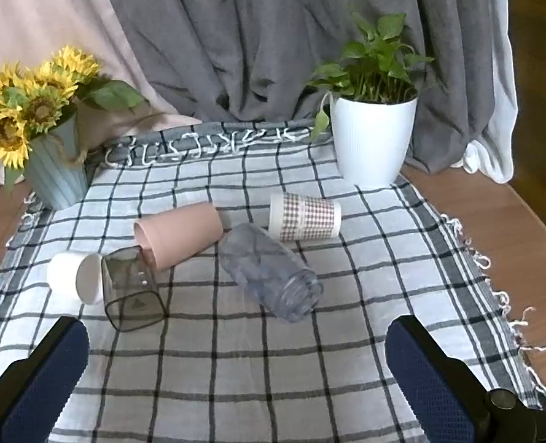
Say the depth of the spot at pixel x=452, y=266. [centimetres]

That's 46.3 centimetres.

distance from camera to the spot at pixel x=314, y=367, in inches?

It's roughly 14.7 inches from the lens.

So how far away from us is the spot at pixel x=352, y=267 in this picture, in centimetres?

48.0 centimetres or so.

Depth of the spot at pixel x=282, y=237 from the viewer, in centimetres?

It's roughly 49.7 centimetres from the lens.

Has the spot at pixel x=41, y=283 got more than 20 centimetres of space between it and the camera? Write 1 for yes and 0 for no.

1

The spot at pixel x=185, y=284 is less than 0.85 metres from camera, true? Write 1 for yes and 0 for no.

1

